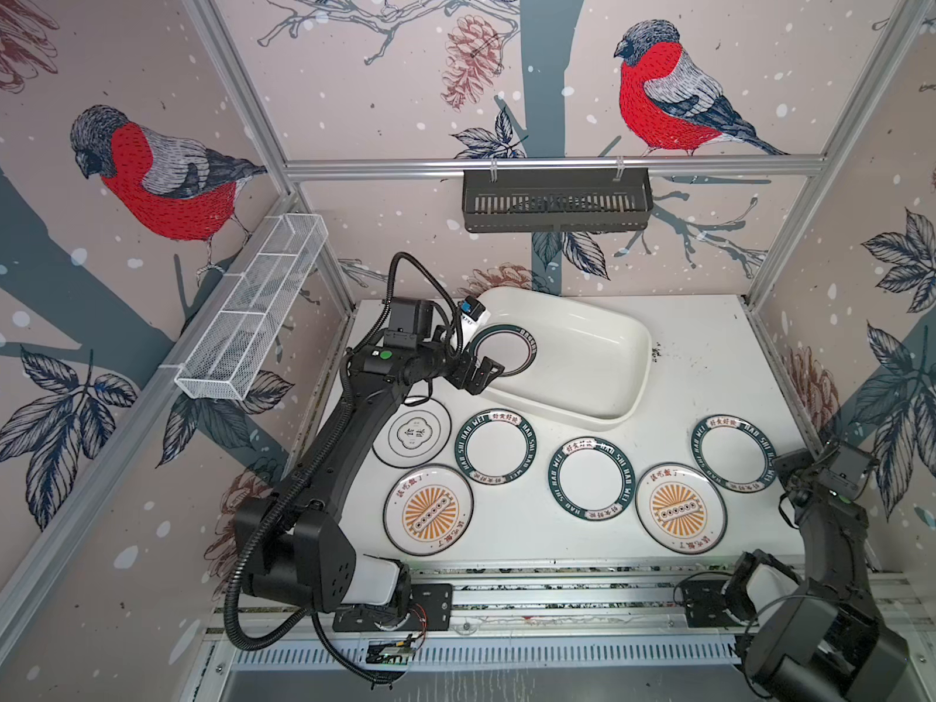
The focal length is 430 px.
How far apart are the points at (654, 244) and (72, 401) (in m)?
1.146
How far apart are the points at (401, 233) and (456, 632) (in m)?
0.884
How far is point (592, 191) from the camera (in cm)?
97.8
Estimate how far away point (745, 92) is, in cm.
85.6
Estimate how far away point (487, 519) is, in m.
0.847
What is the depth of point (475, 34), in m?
0.784
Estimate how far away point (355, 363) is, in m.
0.563
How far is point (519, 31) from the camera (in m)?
0.787
